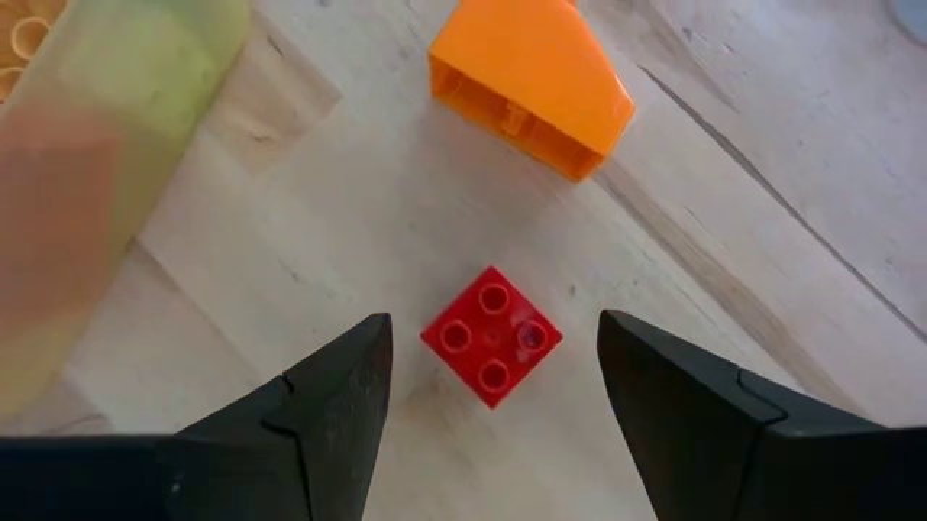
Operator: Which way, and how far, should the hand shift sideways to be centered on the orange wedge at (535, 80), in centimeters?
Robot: Centering the tool tip on the orange wedge at (535, 80) calls for a sideways translation of 1.1 cm to the right.
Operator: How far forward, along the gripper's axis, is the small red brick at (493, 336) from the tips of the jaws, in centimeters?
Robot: In the gripper's forward direction, the gap from the tips to the small red brick at (493, 336) measures 3.1 cm.
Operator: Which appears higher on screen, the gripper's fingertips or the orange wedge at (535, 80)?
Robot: The orange wedge at (535, 80) is higher in the picture.
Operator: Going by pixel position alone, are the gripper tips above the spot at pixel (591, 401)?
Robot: Yes.
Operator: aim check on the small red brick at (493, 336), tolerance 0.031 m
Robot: yes
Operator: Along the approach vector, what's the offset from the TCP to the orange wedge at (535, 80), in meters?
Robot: Depth-wise, along the approach, the orange wedge at (535, 80) lies in front of the fingers by 0.056 m.
